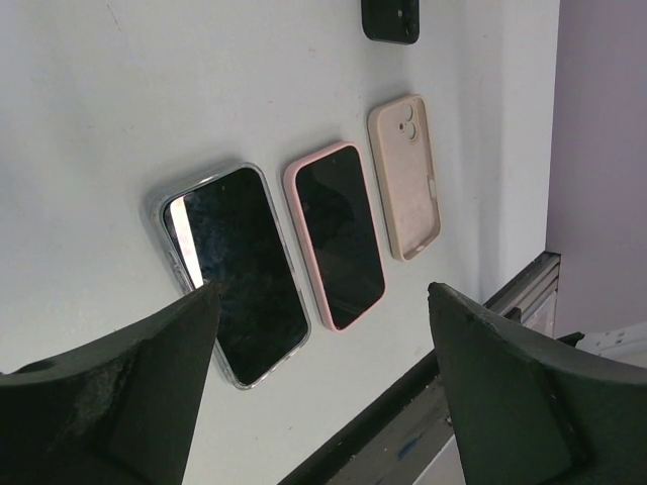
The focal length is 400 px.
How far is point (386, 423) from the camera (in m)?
0.434
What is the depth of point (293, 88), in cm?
27.9
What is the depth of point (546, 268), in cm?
73.6
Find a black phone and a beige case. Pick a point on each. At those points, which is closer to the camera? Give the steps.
Black phone: at (389, 20), depth ~ 31.2 cm
Beige case: at (398, 128), depth ~ 36.5 cm
Compare the depths: 31.2 < 36.5
Answer: black phone
